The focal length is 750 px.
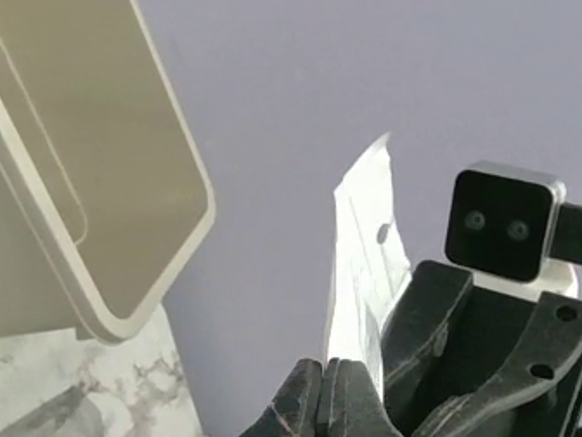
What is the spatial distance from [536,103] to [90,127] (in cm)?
39.7

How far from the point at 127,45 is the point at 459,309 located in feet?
1.221

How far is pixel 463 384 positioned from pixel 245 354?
0.574 m

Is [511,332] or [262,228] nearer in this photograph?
[511,332]

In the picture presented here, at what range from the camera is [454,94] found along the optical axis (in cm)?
71.6

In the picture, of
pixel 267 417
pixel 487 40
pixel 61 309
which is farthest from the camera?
pixel 487 40

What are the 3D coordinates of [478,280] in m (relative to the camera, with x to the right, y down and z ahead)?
(0.078, 0.025, 0.303)

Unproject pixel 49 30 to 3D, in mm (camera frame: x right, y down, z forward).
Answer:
(-168, -131, 560)

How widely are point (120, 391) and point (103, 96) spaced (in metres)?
0.259

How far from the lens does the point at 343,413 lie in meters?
0.108

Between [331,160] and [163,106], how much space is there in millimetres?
231

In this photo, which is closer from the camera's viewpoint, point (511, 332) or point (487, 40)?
point (511, 332)

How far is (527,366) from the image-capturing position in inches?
8.94

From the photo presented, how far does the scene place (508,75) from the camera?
0.700 meters

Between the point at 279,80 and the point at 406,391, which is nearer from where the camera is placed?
the point at 406,391

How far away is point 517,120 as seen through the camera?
2.308ft

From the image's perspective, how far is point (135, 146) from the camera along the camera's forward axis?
58.4cm

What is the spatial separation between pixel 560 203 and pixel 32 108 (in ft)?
1.389

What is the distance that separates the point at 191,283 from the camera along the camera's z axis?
32.10 inches

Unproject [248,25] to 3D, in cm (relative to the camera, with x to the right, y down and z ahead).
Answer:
(-3.9, -18.8, 76.1)

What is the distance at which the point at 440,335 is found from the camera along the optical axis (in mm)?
250

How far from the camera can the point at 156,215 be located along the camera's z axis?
0.584 meters

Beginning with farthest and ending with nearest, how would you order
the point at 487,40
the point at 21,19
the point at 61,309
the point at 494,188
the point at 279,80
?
the point at 279,80
the point at 487,40
the point at 21,19
the point at 61,309
the point at 494,188
